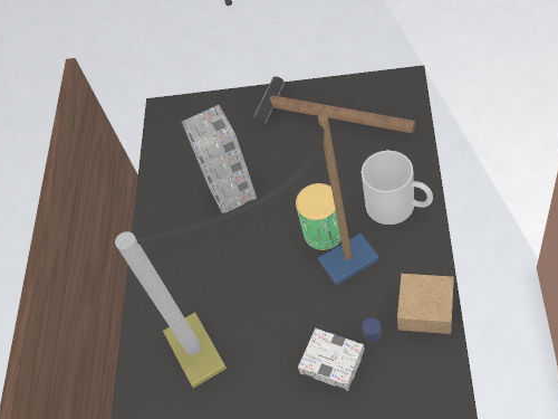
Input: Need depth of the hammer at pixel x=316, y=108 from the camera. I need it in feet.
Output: 5.1 feet
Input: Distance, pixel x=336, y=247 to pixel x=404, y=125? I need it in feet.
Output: 0.9 feet
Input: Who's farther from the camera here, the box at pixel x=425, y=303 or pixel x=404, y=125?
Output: pixel x=404, y=125
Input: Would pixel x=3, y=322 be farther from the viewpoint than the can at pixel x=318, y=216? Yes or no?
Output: yes
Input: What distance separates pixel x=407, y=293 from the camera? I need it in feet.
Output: 4.2 feet
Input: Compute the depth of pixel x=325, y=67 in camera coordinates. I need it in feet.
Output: 9.6 feet
